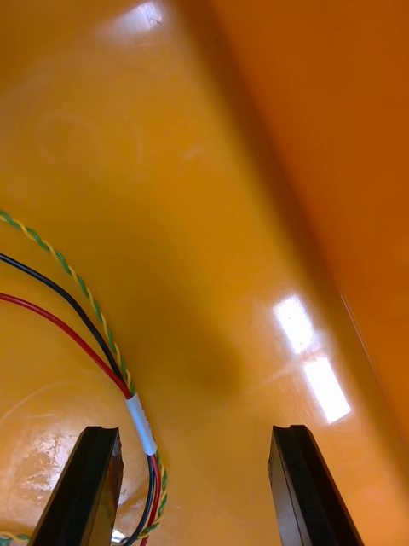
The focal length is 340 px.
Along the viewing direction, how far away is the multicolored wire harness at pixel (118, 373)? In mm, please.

117

